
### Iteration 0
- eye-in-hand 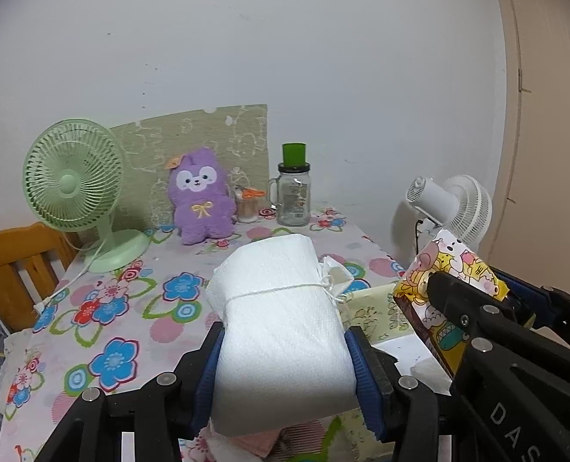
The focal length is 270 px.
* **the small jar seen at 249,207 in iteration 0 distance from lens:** 627 millimetres

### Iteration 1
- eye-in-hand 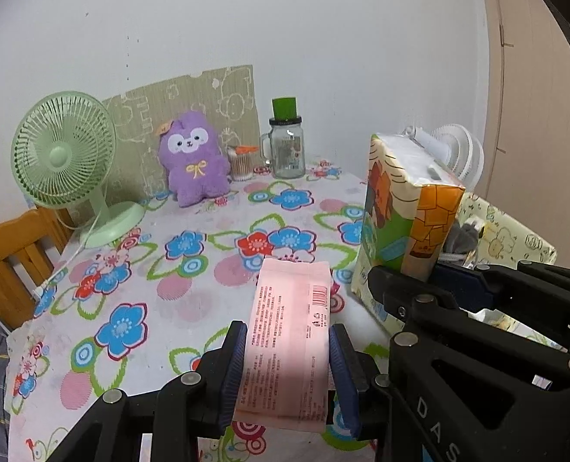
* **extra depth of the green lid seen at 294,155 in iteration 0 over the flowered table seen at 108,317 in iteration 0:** 206 millimetres
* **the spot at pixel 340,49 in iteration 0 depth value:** 596 millimetres
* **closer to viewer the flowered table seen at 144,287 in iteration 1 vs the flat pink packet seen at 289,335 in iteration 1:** the flat pink packet
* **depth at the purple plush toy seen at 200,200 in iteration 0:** 545 millimetres
